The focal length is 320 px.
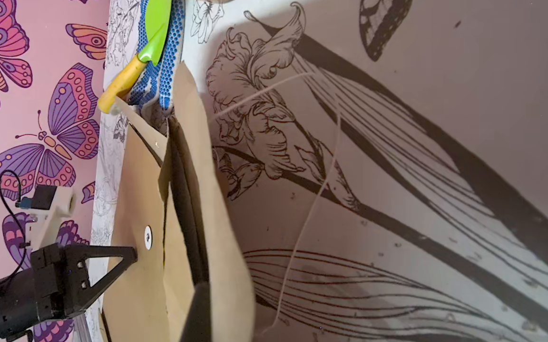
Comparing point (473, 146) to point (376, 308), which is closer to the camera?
point (473, 146)

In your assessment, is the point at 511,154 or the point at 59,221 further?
the point at 59,221

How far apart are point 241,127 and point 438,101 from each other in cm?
12.4

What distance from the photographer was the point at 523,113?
0.390ft

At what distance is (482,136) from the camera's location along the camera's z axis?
0.417ft

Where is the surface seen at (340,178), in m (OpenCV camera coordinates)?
(0.031, 0.002, 0.170)

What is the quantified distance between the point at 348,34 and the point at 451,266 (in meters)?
0.100

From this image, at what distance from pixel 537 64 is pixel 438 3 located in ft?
0.127

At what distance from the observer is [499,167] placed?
12.5 centimetres

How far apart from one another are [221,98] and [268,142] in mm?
64

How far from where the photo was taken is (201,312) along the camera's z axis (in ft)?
0.277

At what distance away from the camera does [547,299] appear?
12.0 centimetres

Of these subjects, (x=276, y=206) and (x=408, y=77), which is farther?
(x=276, y=206)

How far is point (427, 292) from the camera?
0.477ft

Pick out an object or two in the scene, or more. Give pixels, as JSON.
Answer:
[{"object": "thin white string", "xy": [319, 193]}]

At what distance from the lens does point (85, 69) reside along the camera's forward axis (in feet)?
1.876

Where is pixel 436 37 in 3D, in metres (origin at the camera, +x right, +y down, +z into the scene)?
(0.062, -0.049, 0.134)

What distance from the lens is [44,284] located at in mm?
310
